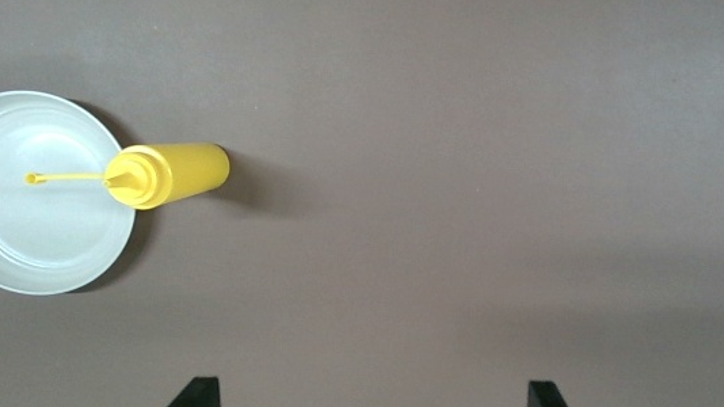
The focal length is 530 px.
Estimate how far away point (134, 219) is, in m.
0.530
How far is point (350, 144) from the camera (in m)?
0.521
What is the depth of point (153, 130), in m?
0.521
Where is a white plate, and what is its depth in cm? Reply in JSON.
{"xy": [49, 236], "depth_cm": 52.6}
